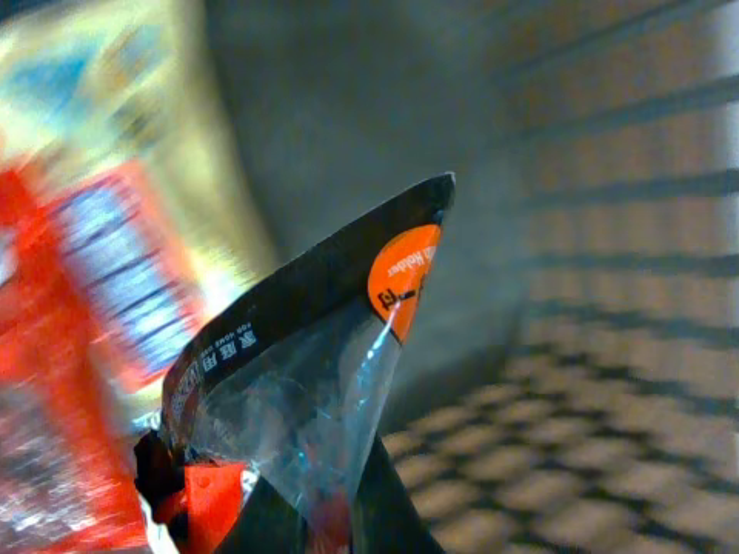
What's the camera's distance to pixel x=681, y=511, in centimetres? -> It's roughly 19.8 centimetres from the lens.
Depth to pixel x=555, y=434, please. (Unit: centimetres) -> Depth: 25.0 centimetres.
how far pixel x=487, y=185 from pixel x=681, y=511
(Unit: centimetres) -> About 18.6 centimetres.
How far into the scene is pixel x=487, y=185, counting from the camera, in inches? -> 11.9 inches, roughly.
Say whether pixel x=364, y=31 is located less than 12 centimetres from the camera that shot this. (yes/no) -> no
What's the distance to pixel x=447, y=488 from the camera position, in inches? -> That's 9.1 inches.
